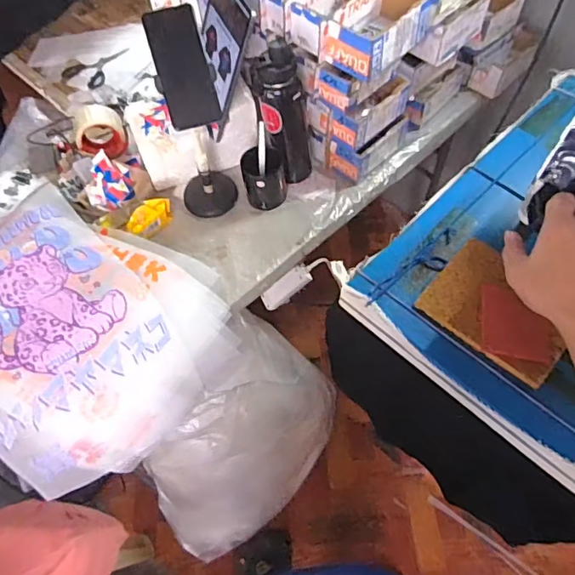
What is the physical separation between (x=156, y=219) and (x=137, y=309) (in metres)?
0.222

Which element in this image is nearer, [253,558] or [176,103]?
[176,103]

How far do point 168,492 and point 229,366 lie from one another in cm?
55.2

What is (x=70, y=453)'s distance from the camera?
2.507 feet

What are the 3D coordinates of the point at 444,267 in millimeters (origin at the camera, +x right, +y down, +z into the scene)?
(212, -27, 662)

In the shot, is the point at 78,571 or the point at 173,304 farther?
the point at 78,571

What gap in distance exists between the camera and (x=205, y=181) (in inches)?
38.95

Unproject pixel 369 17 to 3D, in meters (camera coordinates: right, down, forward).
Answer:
(0.144, -0.473, 0.859)

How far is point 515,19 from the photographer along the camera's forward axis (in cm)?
110.1

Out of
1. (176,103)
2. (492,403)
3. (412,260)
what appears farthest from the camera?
(176,103)

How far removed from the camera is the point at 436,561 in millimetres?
1318

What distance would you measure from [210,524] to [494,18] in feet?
4.588

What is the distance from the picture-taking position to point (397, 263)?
67.4cm

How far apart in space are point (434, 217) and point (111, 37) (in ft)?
3.481

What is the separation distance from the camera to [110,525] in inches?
41.93

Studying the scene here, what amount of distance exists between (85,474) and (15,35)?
1.423 m

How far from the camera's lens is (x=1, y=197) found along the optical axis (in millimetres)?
1039

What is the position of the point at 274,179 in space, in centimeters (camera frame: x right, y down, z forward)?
(-2.6, -20.8, 95.1)

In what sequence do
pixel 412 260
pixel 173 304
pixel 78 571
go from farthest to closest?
pixel 78 571
pixel 173 304
pixel 412 260

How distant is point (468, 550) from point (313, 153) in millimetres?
1137

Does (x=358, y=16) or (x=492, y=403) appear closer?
(x=492, y=403)

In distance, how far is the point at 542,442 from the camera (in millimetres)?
547

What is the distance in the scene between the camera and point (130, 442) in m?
0.834
